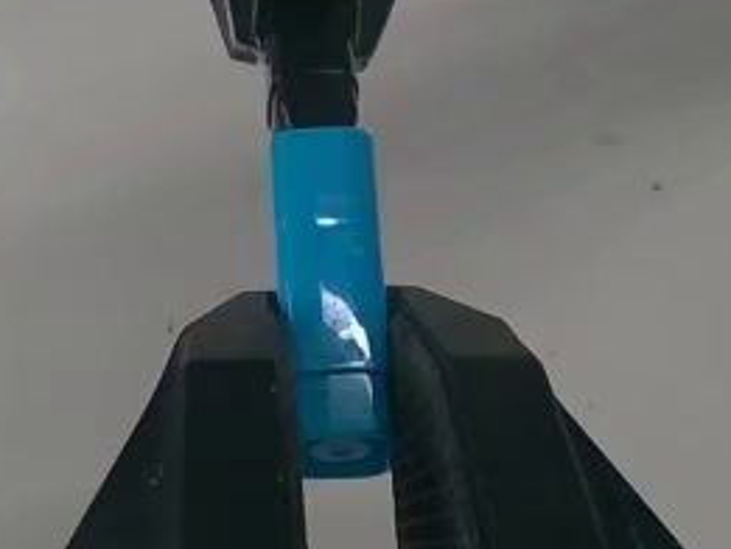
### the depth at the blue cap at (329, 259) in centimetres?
9.9 centimetres

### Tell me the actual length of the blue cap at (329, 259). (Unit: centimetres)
3.2 centimetres

